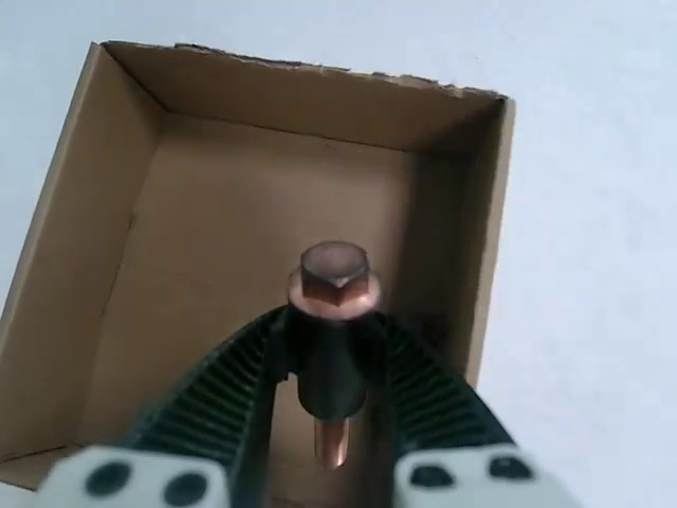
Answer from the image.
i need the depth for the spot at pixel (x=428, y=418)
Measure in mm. 90 mm
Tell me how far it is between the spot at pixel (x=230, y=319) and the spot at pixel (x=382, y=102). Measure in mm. 110 mm
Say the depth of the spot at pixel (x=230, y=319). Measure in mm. 207 mm
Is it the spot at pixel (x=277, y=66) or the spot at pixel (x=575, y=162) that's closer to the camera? The spot at pixel (x=277, y=66)
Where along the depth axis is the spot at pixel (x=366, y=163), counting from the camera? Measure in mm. 217 mm
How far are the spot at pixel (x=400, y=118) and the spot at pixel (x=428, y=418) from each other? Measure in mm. 131 mm
